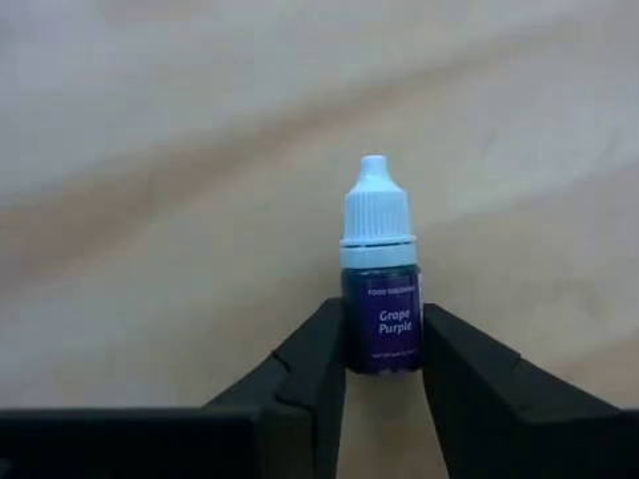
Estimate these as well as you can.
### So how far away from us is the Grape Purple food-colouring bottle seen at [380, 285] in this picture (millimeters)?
I'd say 91 mm.

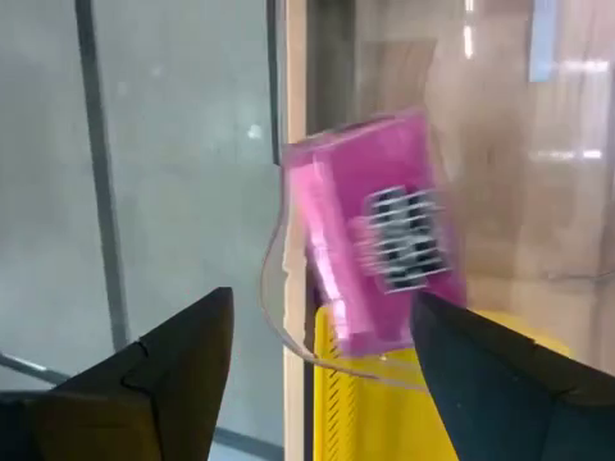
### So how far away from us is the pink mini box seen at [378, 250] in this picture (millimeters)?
I'd say 125 mm.

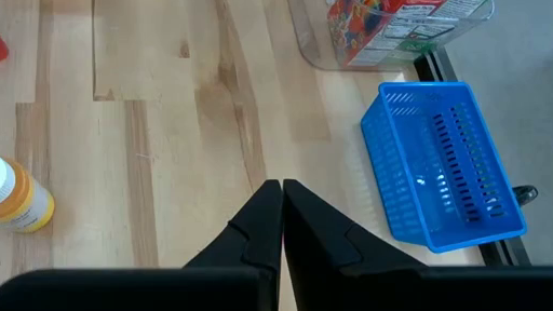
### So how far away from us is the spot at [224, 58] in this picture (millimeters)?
I'd say 347 mm.

